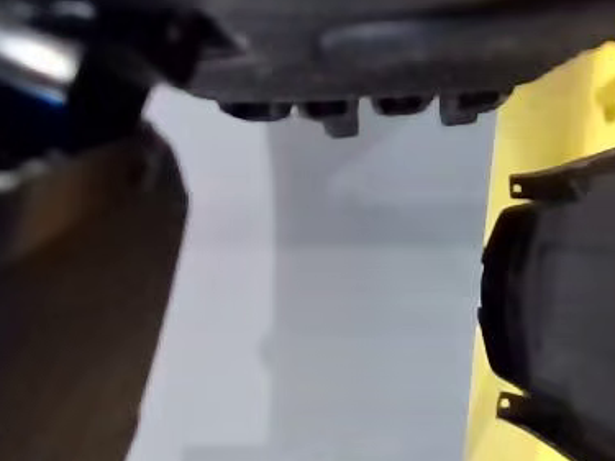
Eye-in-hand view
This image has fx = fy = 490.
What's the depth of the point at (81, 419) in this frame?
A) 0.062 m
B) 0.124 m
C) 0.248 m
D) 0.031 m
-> A)
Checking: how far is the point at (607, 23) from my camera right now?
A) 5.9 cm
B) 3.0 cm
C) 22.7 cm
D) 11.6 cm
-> A)
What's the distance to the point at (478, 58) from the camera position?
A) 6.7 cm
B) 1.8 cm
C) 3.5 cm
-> A)
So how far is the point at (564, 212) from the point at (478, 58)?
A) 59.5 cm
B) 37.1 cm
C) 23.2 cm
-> C)
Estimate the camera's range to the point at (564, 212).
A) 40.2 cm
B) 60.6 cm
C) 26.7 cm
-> C)
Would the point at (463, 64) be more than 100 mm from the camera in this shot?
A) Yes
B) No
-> B)
